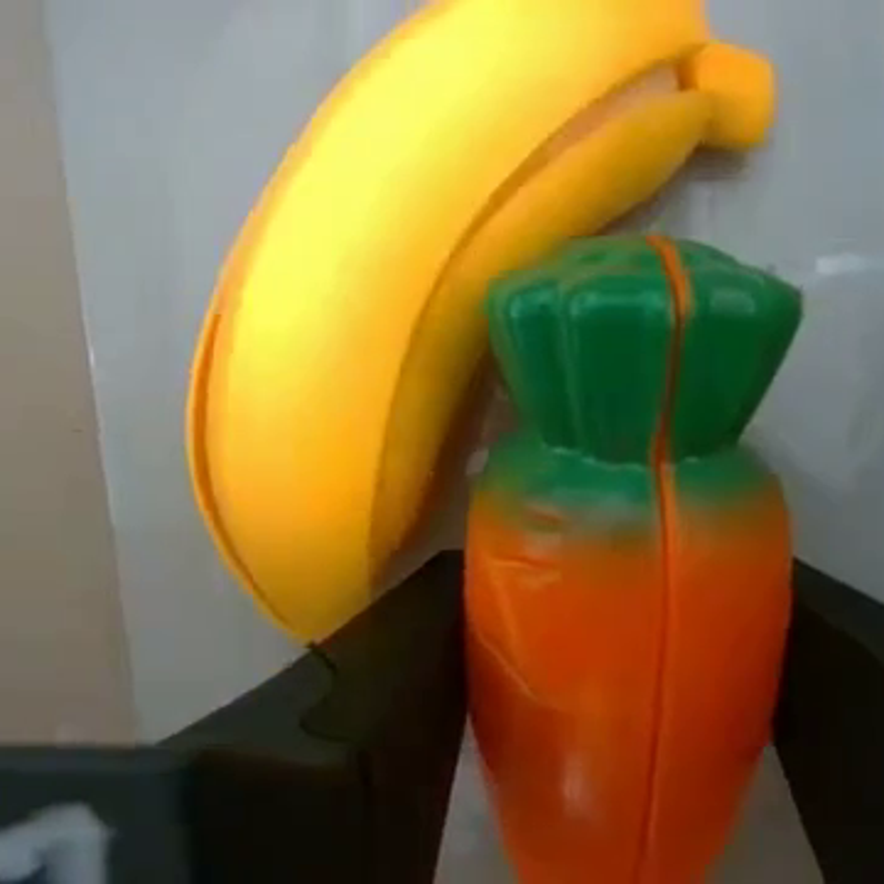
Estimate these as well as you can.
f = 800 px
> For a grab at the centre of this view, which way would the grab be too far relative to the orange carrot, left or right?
left
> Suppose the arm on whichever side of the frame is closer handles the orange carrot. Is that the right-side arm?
yes
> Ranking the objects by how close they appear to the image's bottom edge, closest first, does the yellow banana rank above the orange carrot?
no
